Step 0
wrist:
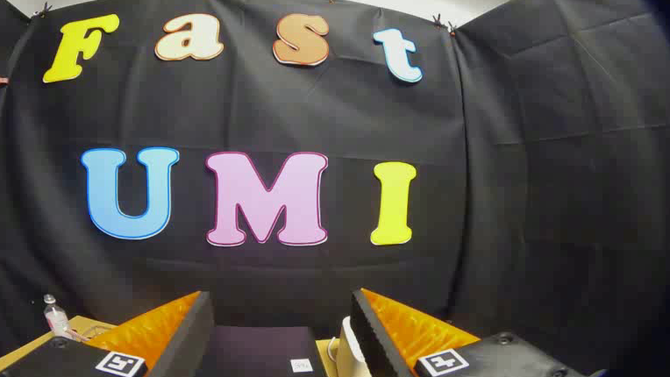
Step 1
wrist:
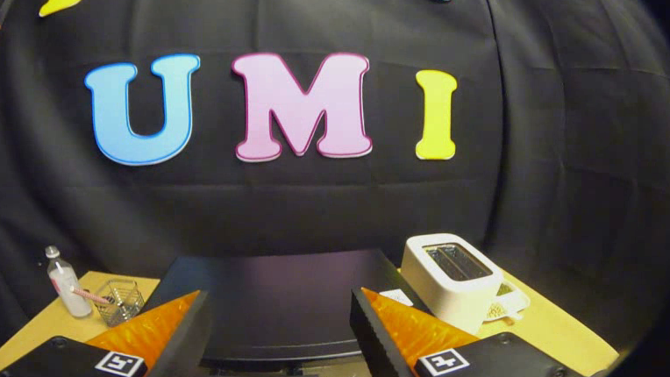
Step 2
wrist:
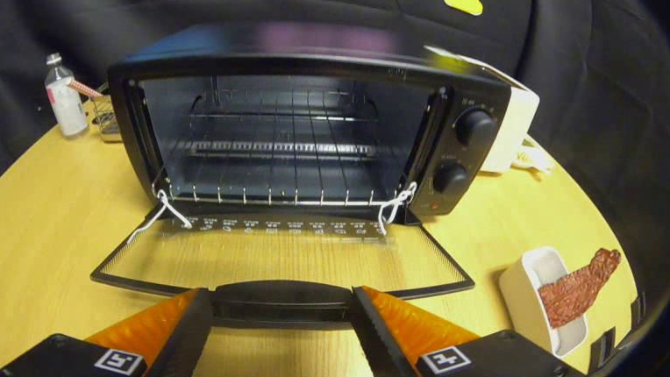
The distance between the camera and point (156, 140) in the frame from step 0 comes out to 71.6 cm.
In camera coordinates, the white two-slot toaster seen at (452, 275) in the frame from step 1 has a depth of 41.9 cm.
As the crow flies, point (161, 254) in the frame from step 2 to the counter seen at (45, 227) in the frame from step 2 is 19.0 cm.
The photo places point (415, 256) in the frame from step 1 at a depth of 49.2 cm.
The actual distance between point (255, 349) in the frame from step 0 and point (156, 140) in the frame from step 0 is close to 69.7 cm.
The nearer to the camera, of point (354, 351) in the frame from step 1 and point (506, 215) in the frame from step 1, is point (354, 351) in the frame from step 1.
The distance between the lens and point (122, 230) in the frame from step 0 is 66.7 cm.
